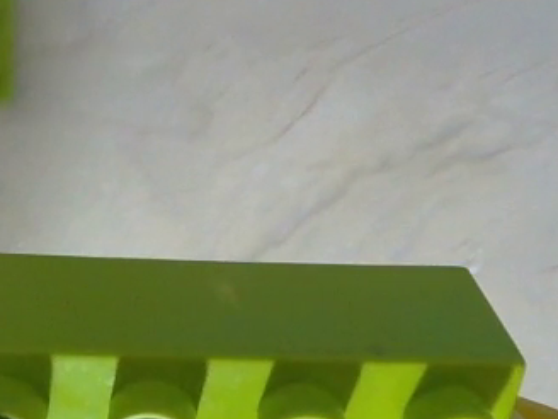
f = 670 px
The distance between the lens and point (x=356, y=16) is 209 millimetres.
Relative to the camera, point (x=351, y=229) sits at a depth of 220 millimetres.
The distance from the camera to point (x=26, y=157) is 184 millimetres.
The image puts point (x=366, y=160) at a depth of 218 millimetres.
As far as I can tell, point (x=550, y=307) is 249 millimetres from the camera.
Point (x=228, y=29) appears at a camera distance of 197 millimetres.
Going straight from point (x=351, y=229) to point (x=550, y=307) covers 84 millimetres.
